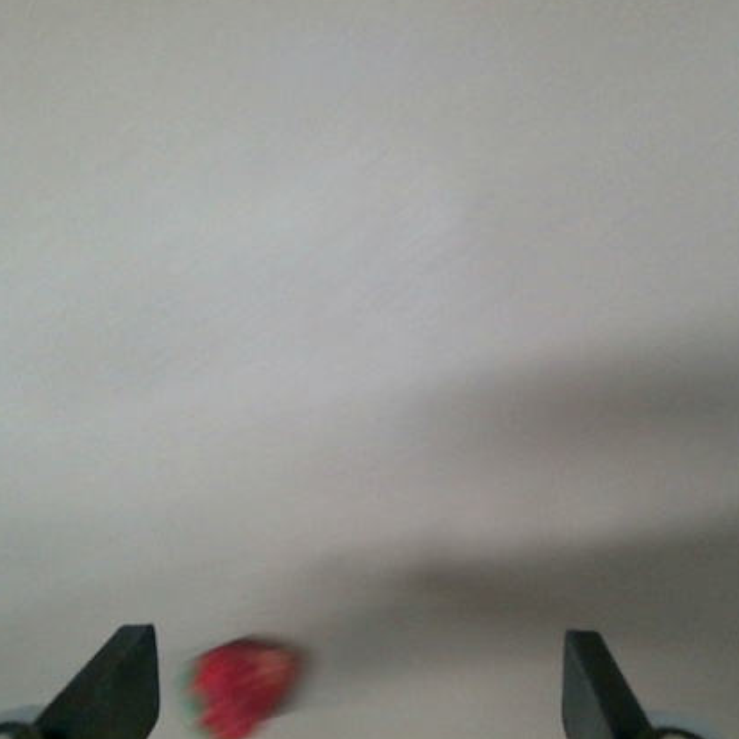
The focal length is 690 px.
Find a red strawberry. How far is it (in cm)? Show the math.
Pixel: (243, 679)
Endpoints: (211, 650), (273, 711)
Size in pixels = √((273 - 211)² + (711 - 650)²) = 87 px
Real size ≈ 3.1 cm
Depth = focal length · real size / size in pixels = 690 · 3.1 / 87 = 24.6 cm
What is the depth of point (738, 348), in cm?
20.9
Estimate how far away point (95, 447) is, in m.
0.244
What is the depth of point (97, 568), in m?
0.249
